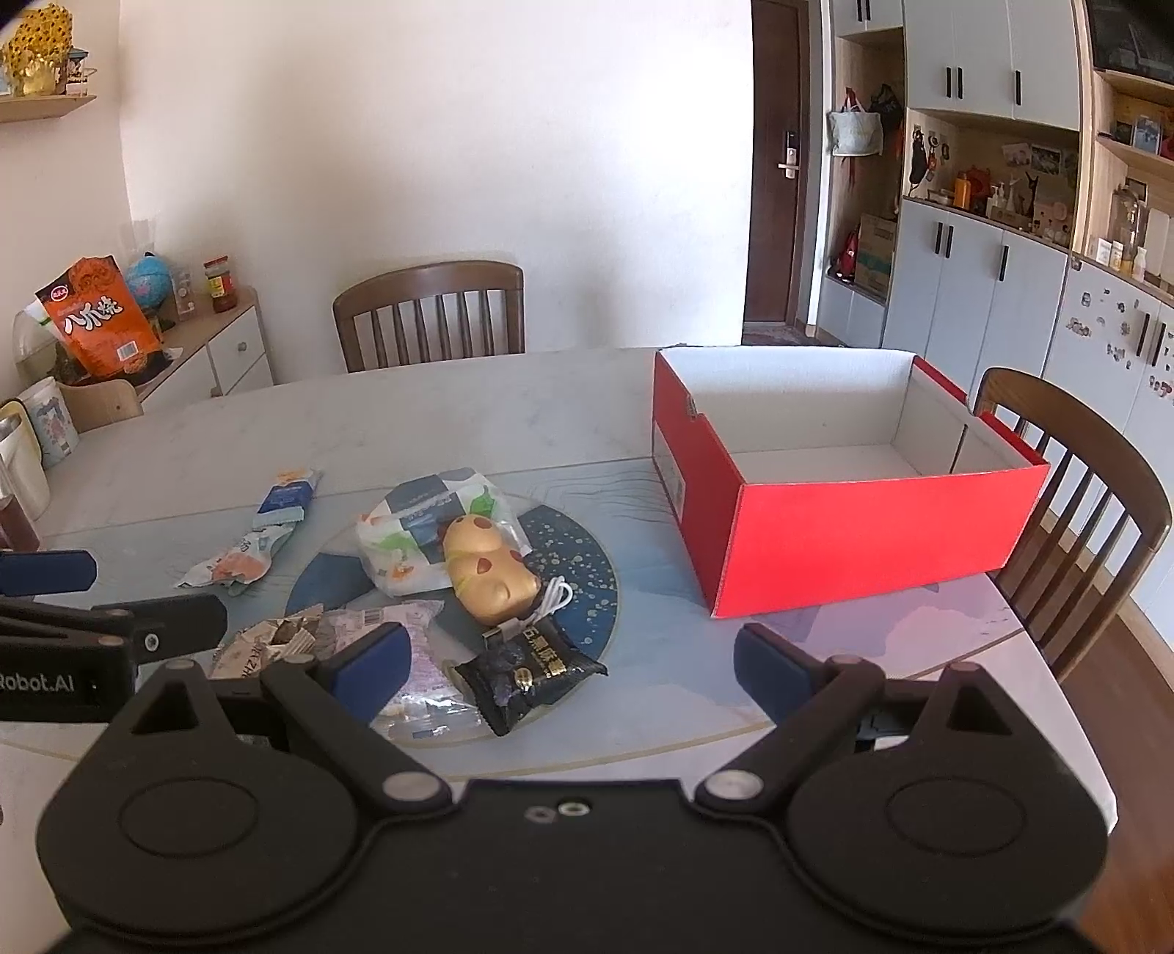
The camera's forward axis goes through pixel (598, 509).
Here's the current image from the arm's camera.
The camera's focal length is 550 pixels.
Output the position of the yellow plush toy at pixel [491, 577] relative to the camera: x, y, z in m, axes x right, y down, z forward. (-0.051, 0.045, 0.327)
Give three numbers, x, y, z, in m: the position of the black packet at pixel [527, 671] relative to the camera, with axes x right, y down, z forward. (-0.026, 0.090, 0.284)
